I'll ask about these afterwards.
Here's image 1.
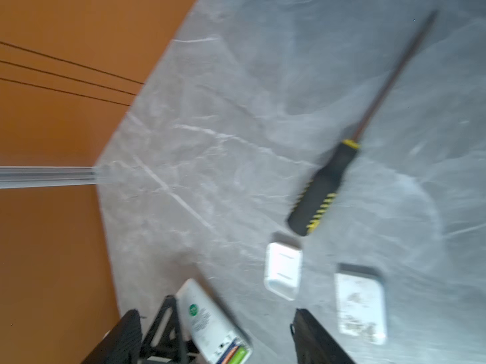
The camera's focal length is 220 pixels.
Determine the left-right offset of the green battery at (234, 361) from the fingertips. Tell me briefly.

Roughly 28 millimeters right for the green battery at (234, 361).

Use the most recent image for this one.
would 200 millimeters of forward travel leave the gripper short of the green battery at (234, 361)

no

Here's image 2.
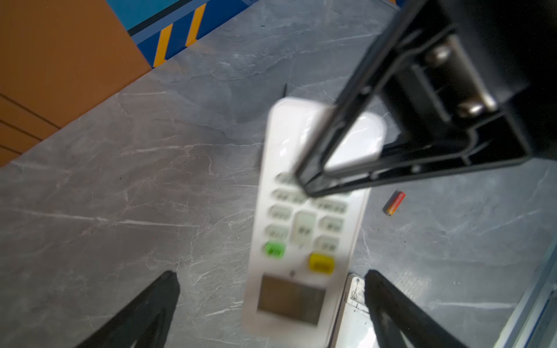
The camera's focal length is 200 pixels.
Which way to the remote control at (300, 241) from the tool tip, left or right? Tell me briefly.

Hmm, right.

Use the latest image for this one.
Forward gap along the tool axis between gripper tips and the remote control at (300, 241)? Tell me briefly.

Roughly 15 millimeters.

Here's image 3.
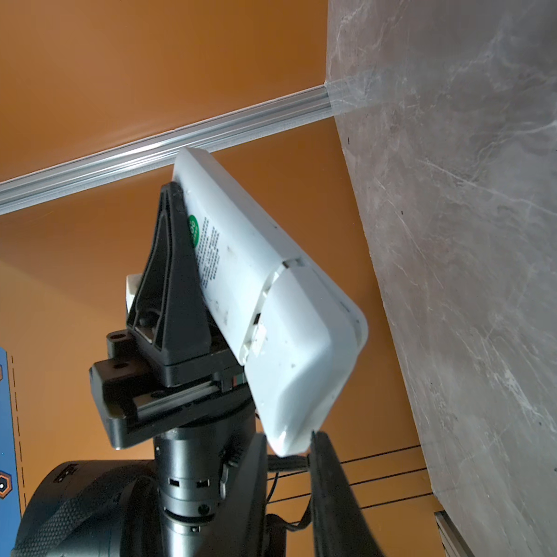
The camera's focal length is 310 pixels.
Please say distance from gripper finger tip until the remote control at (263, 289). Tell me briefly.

It's 47 millimeters.

